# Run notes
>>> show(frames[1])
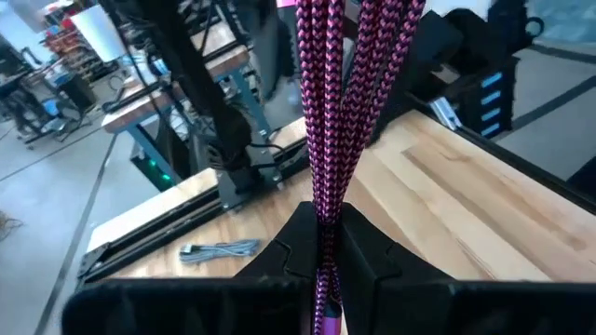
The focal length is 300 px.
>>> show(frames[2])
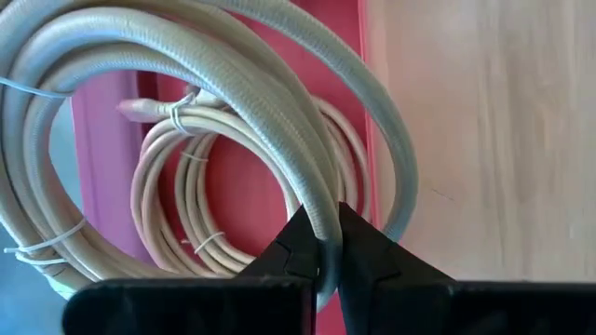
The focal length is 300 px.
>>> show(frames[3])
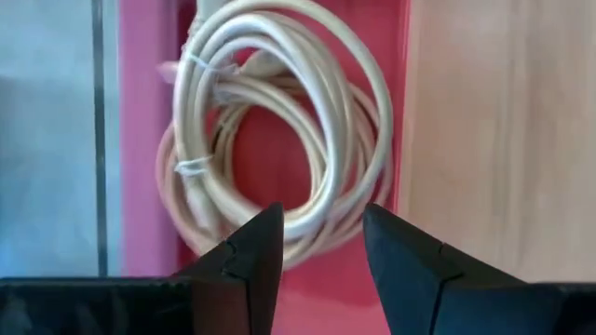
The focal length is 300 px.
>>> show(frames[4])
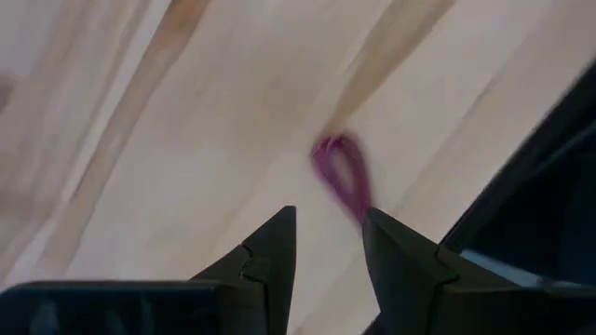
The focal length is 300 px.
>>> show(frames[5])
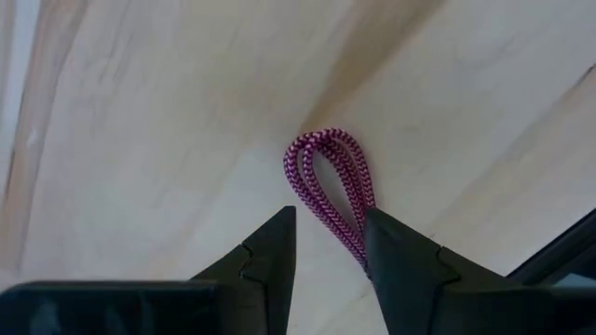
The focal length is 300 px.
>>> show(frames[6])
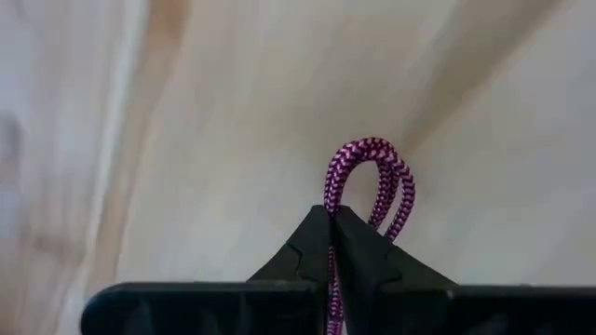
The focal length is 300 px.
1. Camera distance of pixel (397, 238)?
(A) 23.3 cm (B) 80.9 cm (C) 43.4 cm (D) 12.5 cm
(D) 12.5 cm
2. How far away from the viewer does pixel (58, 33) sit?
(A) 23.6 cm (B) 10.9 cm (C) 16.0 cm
(B) 10.9 cm
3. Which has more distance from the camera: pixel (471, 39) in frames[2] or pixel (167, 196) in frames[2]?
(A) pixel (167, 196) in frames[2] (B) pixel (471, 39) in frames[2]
(A) pixel (167, 196) in frames[2]
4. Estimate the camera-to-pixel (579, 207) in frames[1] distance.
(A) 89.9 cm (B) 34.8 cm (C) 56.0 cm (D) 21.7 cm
(B) 34.8 cm
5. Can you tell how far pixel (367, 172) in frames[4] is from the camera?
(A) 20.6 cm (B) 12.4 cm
(A) 20.6 cm
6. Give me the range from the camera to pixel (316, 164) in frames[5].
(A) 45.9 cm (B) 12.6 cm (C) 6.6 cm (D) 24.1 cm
(B) 12.6 cm
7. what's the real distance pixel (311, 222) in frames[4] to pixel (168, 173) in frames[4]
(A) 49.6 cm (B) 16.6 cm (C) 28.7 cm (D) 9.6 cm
(D) 9.6 cm
